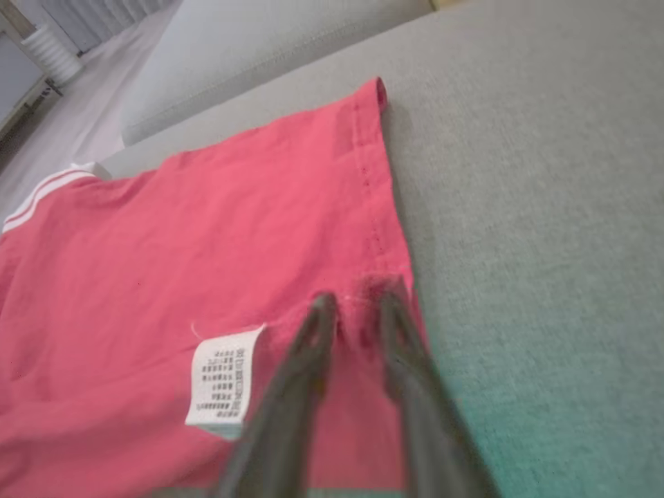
Q: nearer the camera? pixel (656, 398) or the garment at (185, 263)
A: pixel (656, 398)
Q: What depth does the camera see the pale cushion at (241, 61) at, in centimeters? Roughly is fine.
A: 55
Q: Could you check if pixel (228, 69) is closer to the camera than 30 centimetres?
A: No.
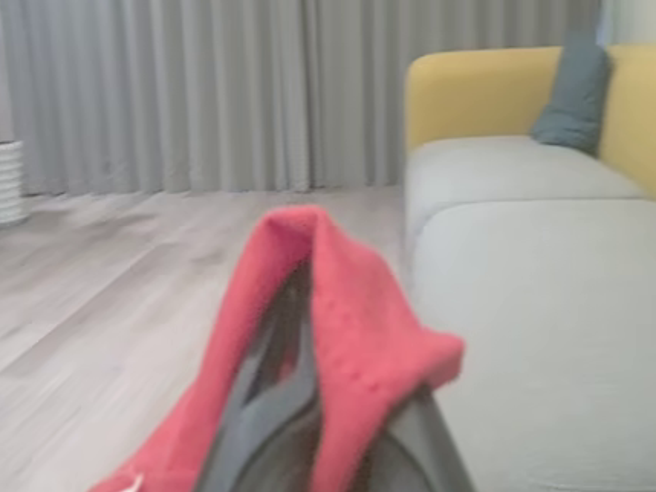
Q: nearer the camera? pixel (100, 359) or pixel (646, 243)
A: pixel (646, 243)
Q: What depth does the camera see the blue-green pillow at (574, 95) at, in centimeters? Roughly is fine.
A: 243
Q: Could you check if pixel (97, 138) is closer to the camera than 320 centimetres?
A: No.
